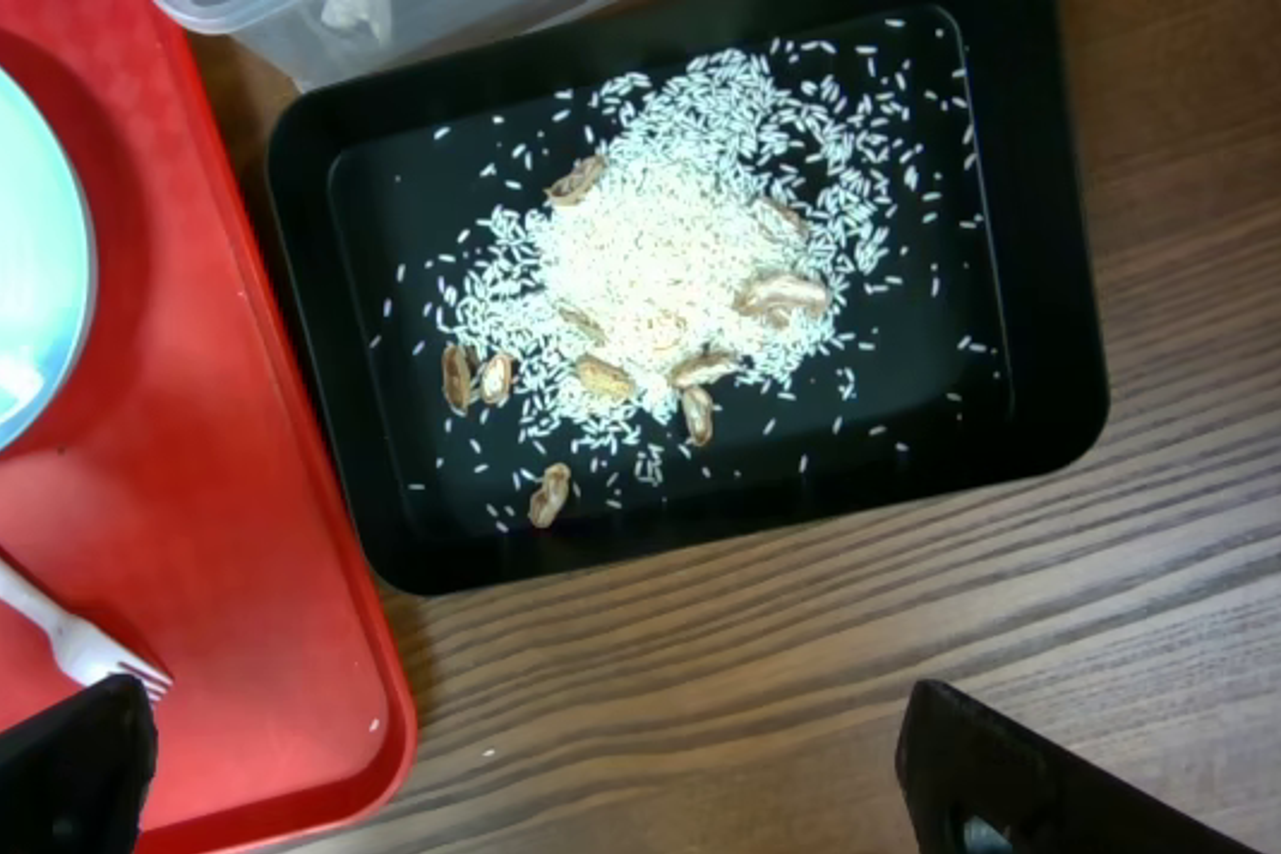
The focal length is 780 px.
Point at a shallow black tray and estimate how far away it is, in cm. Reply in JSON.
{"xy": [380, 193], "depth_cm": 30.9}
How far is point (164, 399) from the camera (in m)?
0.327
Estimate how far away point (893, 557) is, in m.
0.315
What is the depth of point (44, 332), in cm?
32.2
